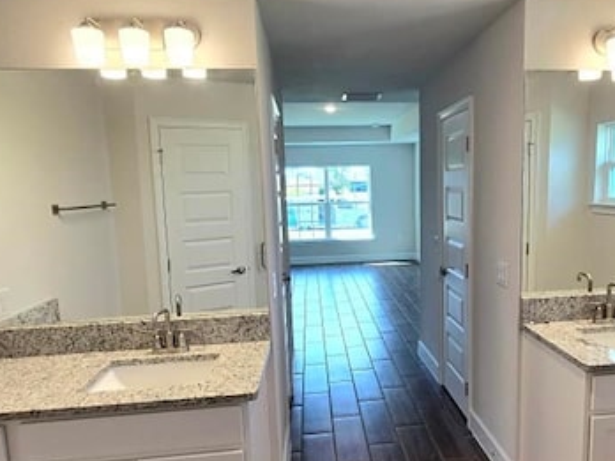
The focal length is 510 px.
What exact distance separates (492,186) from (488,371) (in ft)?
3.52

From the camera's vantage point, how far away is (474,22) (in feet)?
8.58

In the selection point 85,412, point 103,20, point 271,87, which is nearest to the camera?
point 85,412

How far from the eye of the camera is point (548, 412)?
2.15m

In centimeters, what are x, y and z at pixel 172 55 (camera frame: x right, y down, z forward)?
(-54, -71, 223)

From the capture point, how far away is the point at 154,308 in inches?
96.7

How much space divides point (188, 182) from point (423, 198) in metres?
2.42

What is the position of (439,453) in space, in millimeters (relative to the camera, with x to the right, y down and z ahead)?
(791, 1329, 2907)

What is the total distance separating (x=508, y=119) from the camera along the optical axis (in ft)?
8.07

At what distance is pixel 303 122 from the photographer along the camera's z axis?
28.1ft

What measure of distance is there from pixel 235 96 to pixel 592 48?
1.66m

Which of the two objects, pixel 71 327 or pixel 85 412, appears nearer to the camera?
pixel 85 412

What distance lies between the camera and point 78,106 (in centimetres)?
240

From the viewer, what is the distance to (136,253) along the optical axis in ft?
8.23

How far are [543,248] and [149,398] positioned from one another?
1.88 m

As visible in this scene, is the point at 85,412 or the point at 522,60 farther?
the point at 522,60

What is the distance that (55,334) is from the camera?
240 centimetres

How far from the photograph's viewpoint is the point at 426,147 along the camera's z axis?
4213 mm

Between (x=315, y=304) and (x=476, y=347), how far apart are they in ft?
12.7

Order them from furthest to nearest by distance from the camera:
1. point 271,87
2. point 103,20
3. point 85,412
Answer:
point 271,87 > point 103,20 > point 85,412

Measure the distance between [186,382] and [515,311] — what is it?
1.57m

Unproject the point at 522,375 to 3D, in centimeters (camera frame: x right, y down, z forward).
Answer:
(107, 72, 240)
